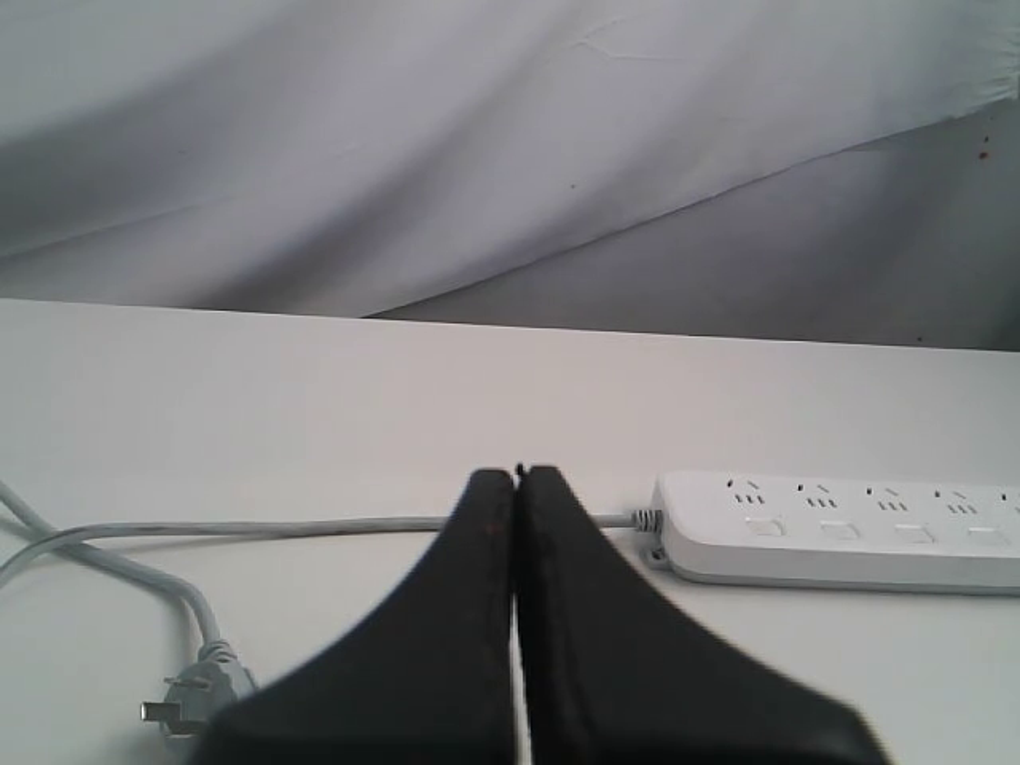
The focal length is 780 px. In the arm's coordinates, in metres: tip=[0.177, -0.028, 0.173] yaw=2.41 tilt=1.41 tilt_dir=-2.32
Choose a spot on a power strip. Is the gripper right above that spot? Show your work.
Power strip: pixel (738, 529)
Where the gripper would land: below the picture
Gap right in the picture ≈ 0.143 m
Gap up in the picture ≈ 0.225 m
Picture right, in the arm's axes = (cos(yaw), sin(yaw)) = (cos(2.41), sin(2.41)) = (-0.744, 0.668)
Picture up, in the arm's axes = (-sin(yaw), cos(yaw)) = (-0.668, -0.744)
Move = gap right · picture right + gap up · picture up = 0.143 · (-0.744, 0.668) + 0.225 · (-0.668, -0.744) = (-0.257, -0.072) m
Target = tip + move = (0.177, -0.028) + (-0.257, -0.072) = (-0.080, -0.100) m
Distance to move = √((-0.257)² + (-0.072)²) = 0.267 m
Lined up (within 0.02 m)? 0.267 ≥ 0.02, so no
